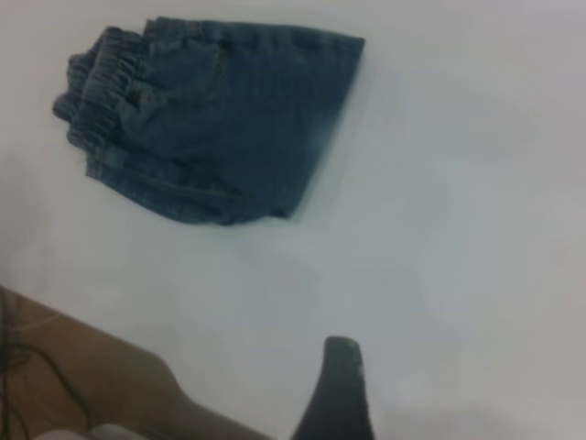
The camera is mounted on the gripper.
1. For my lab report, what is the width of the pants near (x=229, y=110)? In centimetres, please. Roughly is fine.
22 centimetres
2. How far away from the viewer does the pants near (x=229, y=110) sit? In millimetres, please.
573 millimetres
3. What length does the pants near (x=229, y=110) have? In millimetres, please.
307 millimetres
